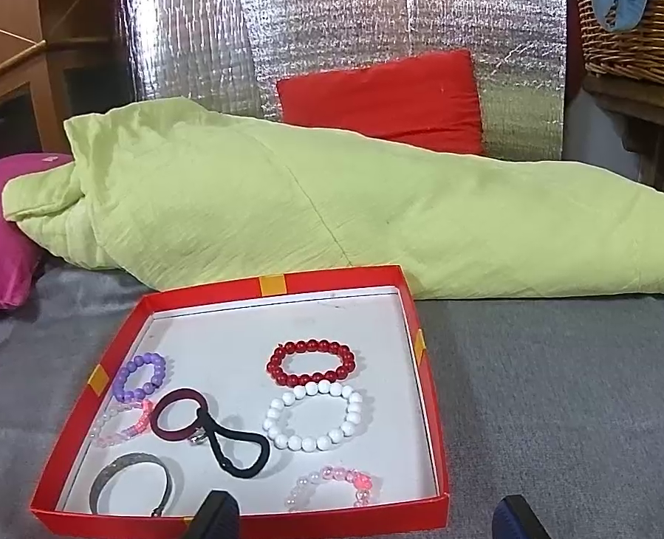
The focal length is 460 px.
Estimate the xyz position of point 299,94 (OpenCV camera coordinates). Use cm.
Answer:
(-7.3, -38.5, 93.9)

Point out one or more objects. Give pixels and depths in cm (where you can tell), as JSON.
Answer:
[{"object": "red bead bracelet", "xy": [311, 362]}, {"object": "green quilt", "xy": [355, 213], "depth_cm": 44.6}, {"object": "purple bead bracelet", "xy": [142, 376]}, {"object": "maroon ring", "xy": [182, 416]}, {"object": "shallow red box", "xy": [340, 519], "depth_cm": 20.1}, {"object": "silver bangle", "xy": [131, 483]}]

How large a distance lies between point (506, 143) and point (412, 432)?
0.83 metres

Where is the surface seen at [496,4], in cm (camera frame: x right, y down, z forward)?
(32.5, -59.2, 80.9)

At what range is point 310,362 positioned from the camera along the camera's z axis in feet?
1.15

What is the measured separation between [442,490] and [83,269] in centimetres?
52.8

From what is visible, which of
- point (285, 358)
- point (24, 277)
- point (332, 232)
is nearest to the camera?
point (285, 358)

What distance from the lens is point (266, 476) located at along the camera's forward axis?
25.4 cm

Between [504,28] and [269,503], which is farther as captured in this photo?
[504,28]

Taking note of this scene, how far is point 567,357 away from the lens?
0.33 metres

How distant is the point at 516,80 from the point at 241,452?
92.5 cm

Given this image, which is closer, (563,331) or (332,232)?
(563,331)

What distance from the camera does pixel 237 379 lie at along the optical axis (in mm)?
344

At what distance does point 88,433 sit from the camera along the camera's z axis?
11.97 inches

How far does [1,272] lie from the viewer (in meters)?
0.49

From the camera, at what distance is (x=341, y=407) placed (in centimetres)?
29.9

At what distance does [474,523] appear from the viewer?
20.8 centimetres

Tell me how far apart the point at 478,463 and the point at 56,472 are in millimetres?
290
